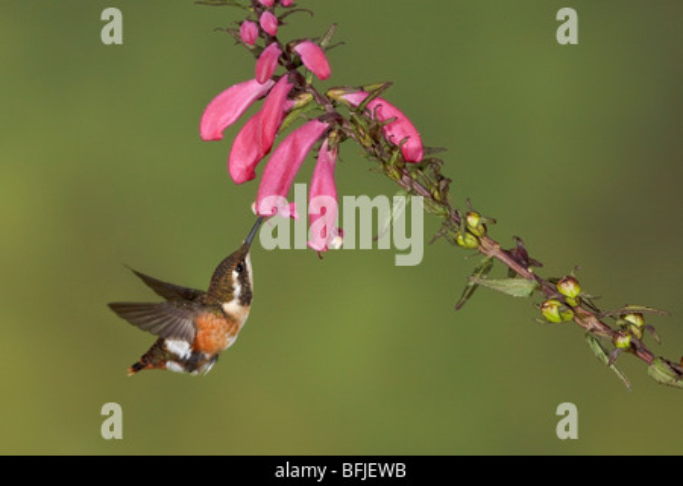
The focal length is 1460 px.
### quick q: the hovering hummingbird located at (195, 316) under 100 centimeters from the cam? Answer yes or no.
Yes

### The curved pink bloom located at (324, 201) is how far from the camera, in cm?
48.1

### How far away does pixel (169, 330) sit from the point where this was shot, in cm?
55.9

